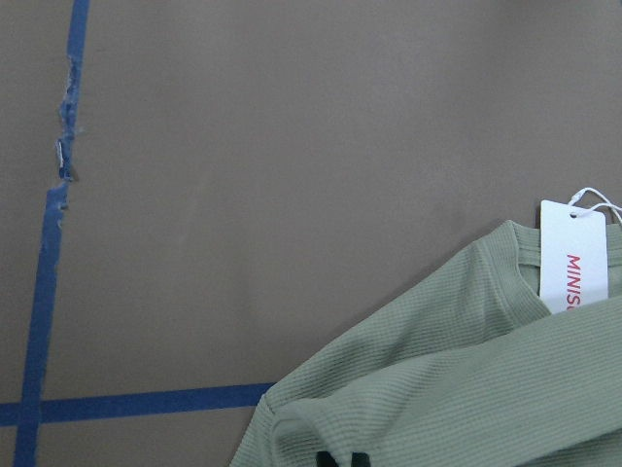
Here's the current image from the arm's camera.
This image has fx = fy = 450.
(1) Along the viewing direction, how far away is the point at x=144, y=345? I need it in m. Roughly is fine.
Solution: 0.23 m
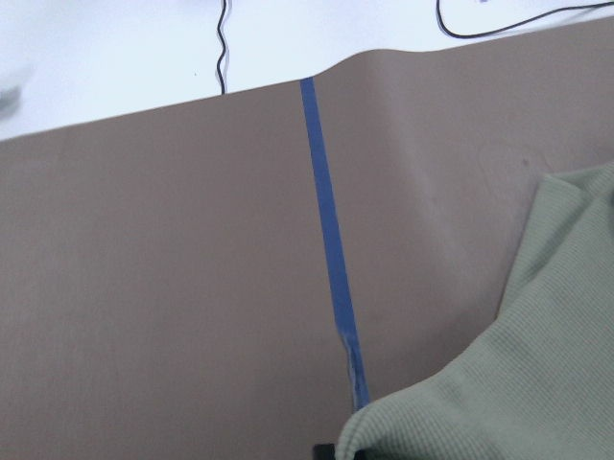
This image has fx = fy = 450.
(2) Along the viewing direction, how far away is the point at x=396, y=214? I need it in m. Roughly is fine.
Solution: 0.26 m
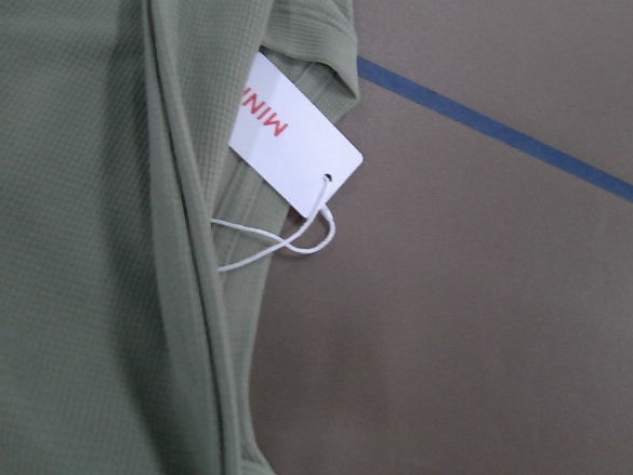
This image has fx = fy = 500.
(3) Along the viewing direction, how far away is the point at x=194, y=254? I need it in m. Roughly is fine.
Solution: 0.18 m
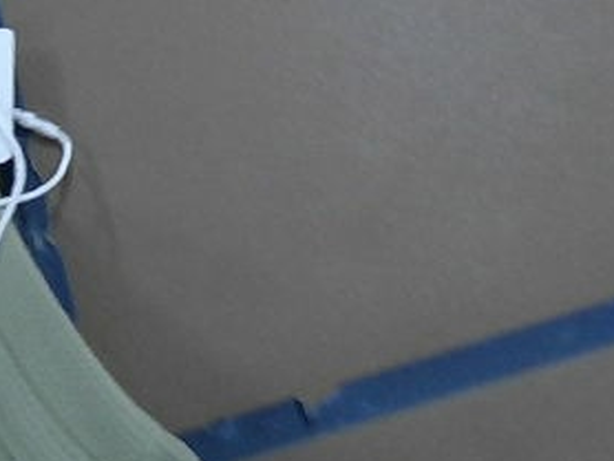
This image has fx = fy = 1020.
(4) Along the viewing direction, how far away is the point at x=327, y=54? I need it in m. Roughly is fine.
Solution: 0.26 m
